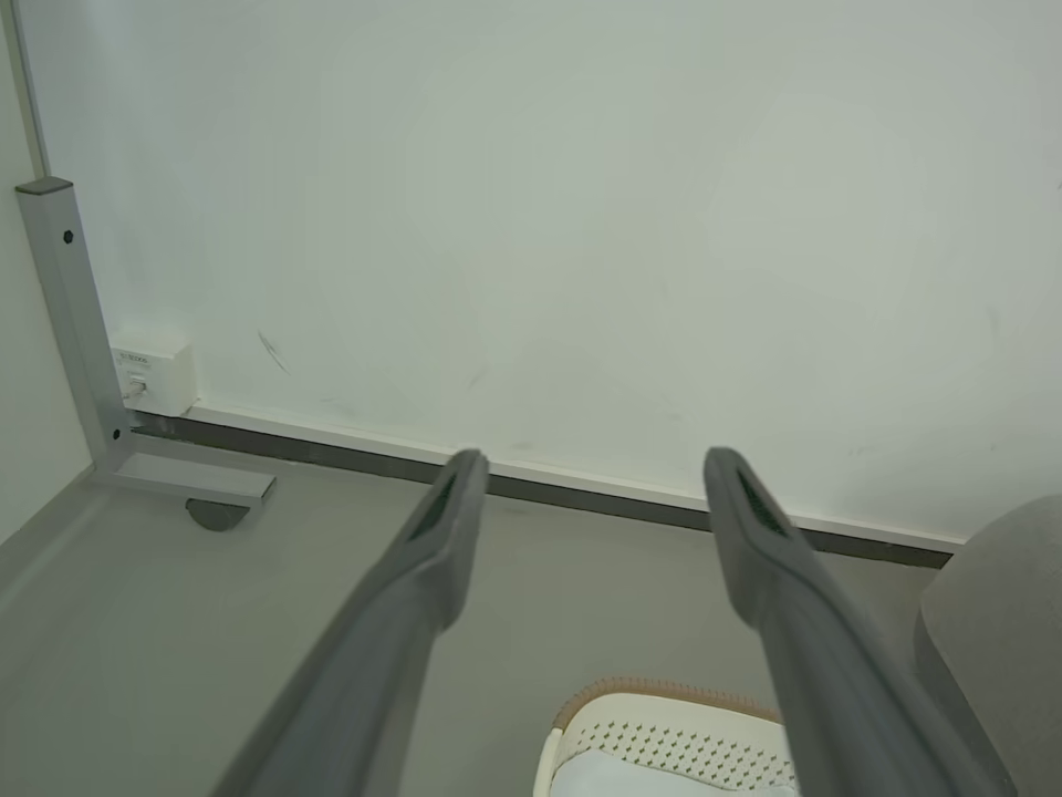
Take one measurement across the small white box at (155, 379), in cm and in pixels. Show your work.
Physical size ≈ 10.5 cm
Edge pixels: (151, 333), (159, 414)
Size in the image = sqrt((159 - 151)^2 + (414 - 333)^2) = 81 px
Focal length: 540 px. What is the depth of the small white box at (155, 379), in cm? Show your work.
Distance from the camera = focal length * physical size / size in the image = 540 * 10.5 / 81 = 70.0 cm
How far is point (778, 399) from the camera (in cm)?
74.4
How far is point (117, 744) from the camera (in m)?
0.451
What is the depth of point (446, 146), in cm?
57.0
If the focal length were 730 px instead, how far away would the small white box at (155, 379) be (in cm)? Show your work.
Distance from the camera = focal length * physical size / size in the image = 730 * 10.5 / 81 = 94.6 cm
